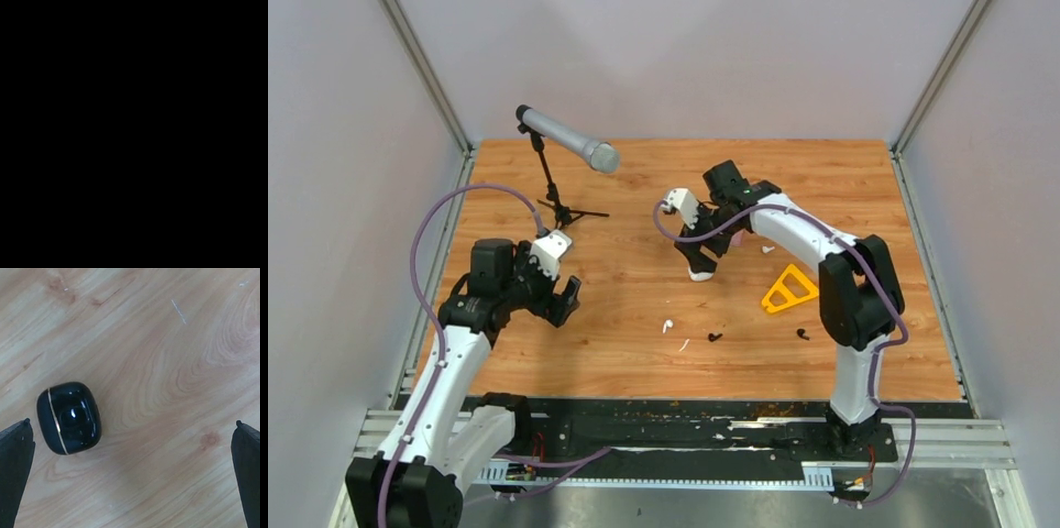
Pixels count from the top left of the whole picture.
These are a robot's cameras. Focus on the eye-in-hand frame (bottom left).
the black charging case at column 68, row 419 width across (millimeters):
45
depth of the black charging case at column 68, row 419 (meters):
0.255
